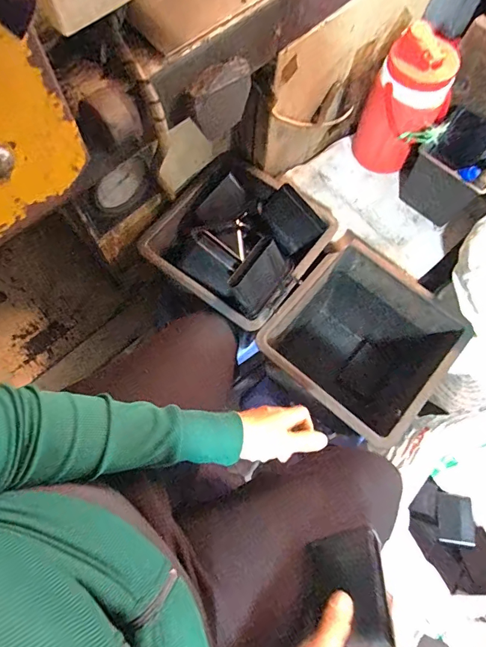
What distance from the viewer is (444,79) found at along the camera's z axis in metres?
0.65

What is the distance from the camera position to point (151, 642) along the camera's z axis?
294 mm

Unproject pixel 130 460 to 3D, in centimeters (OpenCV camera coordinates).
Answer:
(-11.3, 13.8, 39.2)

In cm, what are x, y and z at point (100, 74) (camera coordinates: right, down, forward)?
(-14.7, -25.6, 41.6)

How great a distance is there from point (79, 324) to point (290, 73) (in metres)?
0.61

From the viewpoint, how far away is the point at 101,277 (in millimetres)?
831

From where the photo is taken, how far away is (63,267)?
804 mm

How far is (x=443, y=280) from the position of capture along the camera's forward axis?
76.0cm

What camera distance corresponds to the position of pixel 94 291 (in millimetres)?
838

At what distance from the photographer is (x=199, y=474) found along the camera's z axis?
53.9 cm

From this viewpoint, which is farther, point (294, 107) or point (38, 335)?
point (38, 335)

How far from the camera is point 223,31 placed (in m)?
0.45

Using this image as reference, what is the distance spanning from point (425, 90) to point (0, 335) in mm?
884

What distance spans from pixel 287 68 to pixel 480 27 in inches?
12.64

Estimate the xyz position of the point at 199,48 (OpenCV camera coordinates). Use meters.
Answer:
(-0.048, -0.304, 0.451)

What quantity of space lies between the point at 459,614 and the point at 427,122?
0.83 meters

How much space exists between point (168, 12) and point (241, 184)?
1.059ft

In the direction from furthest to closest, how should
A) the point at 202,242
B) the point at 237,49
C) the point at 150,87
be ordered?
the point at 202,242 > the point at 237,49 > the point at 150,87

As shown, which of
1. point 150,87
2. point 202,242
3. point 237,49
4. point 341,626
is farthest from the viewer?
point 202,242

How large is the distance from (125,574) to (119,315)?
63.8cm

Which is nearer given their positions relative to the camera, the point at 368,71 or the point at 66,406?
the point at 66,406

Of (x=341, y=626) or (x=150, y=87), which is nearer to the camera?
(x=341, y=626)

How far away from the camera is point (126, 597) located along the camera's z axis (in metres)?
0.30
